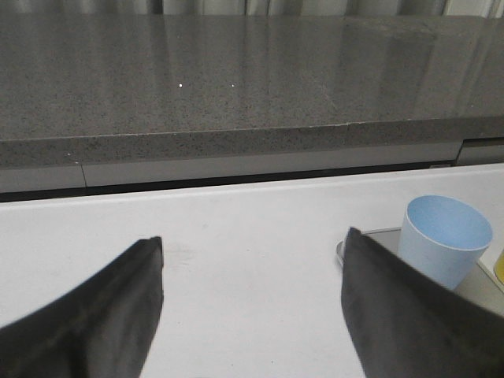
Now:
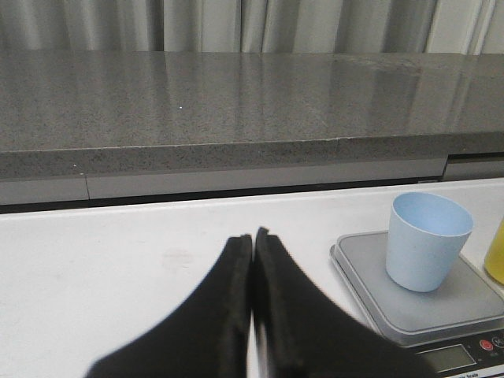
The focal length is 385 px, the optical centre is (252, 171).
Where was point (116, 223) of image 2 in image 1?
[114, 213]
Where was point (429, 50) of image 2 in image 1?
[447, 12]
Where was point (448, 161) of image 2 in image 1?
[463, 145]
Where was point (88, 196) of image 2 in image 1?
[84, 184]
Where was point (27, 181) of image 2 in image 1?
[19, 170]
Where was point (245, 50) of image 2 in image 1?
[250, 13]
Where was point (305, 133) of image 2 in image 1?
[313, 117]
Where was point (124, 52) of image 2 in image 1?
[121, 15]
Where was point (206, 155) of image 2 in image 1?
[208, 142]
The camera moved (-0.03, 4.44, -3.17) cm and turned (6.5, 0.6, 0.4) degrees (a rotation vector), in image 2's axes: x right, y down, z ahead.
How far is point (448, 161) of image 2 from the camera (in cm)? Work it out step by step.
Same point in image 1: (463, 145)
Lens distortion: small
Without the rotation = (463, 145) rotated by (-6.5, -0.6, -0.4) degrees = (457, 187)
Shift in y = 187 - 161 = 26 px
Pixels from centre = 187 - 171 = 16 px
Depth = (focal length * move down - pixels from centre * move ahead) / shift = (385 * 4.44 - 16 * (-3.17)) / 26 = (1709.4 - (-50.72)) / 26 = 1760.12 / 26 = 67.7 cm
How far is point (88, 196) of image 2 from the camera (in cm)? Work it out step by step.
Same point in image 1: (84, 184)
Lens distortion: small
Without the rotation = (84, 184) rotated by (-6.5, -0.6, -0.4) degrees = (78, 229)
Shift in y = 229 - 196 = 33 px
Pixels from centre = 229 - 171 = 58 px
Depth = (focal length * move down - pixels from centre * move ahead) / shift = (385 * 4.44 - 58 * (-3.17)) / 33 = (1709.4 - (-183.86)) / 33 = 1893.26 / 33 = 57.4 cm
